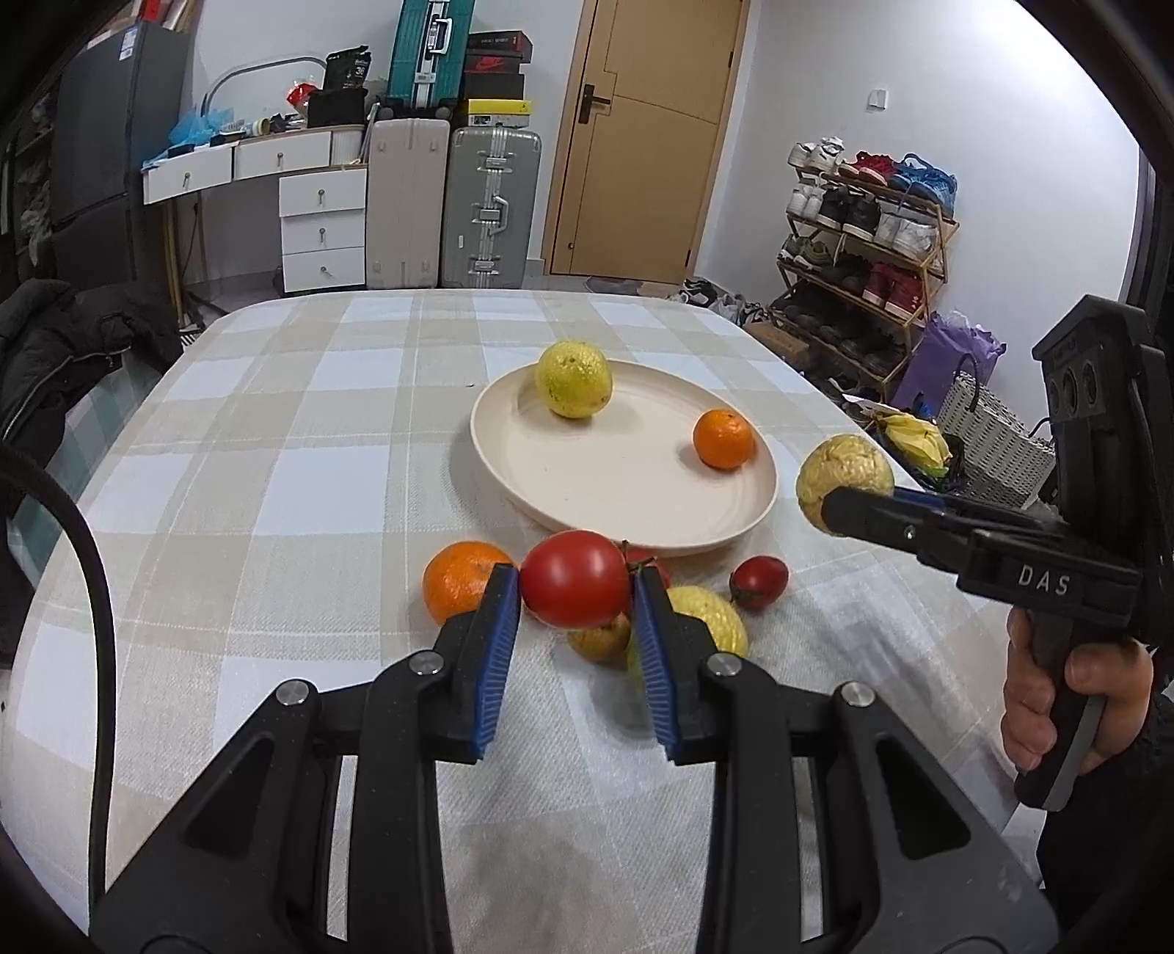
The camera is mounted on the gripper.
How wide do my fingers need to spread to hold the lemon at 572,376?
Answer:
0.060 m
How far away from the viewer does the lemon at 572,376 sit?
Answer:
0.336 m
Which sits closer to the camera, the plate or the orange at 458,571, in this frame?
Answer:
the orange
